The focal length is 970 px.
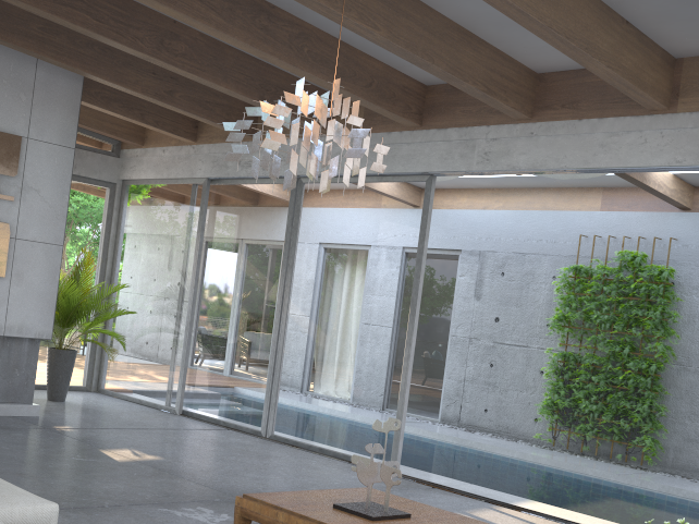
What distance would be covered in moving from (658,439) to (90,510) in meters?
7.63

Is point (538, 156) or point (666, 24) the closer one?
point (666, 24)

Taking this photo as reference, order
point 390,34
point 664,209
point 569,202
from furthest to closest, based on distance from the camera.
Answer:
1. point 569,202
2. point 664,209
3. point 390,34

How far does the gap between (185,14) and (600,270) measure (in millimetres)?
6728

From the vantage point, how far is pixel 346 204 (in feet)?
31.4

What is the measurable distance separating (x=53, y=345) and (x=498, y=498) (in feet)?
20.6

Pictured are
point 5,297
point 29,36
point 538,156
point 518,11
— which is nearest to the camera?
point 518,11

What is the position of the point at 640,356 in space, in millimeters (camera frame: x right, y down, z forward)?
(3439, 1123, 11450)

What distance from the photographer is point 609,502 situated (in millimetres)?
9001

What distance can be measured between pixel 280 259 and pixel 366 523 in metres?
5.59

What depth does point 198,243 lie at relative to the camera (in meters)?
11.1

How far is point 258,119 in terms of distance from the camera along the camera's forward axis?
1045cm

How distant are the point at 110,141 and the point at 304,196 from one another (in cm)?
350

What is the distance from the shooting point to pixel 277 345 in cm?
1004

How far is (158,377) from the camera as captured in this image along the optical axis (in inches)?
446

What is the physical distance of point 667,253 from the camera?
11409 millimetres

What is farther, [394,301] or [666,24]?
[394,301]

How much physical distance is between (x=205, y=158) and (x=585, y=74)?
4896 millimetres

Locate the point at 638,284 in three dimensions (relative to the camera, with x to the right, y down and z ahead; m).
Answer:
(3.44, 0.28, 11.60)

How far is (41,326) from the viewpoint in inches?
371

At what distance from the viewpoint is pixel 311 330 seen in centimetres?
969

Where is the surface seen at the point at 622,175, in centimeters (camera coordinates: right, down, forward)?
(294, -92, 1056)

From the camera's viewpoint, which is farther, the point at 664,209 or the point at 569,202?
the point at 569,202
